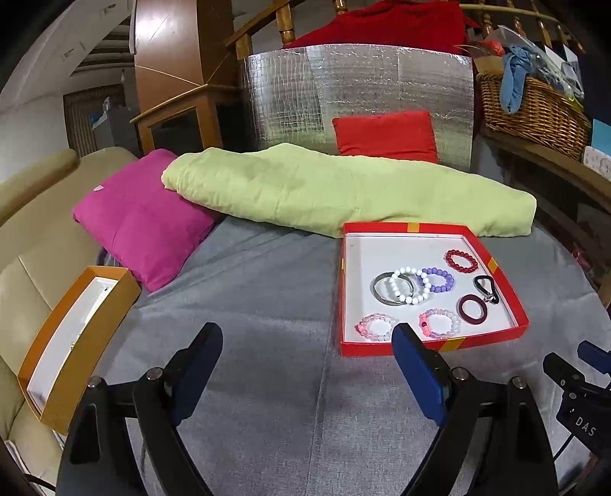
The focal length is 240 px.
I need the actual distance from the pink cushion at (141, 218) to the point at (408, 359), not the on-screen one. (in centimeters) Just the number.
52.8
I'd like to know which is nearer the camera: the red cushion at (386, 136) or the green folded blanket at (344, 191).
green folded blanket
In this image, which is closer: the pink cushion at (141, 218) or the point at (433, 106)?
pink cushion at (141, 218)
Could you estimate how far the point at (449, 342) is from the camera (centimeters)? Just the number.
21.9
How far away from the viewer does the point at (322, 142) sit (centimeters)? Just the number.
91.7
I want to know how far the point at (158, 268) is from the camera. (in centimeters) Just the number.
39.6
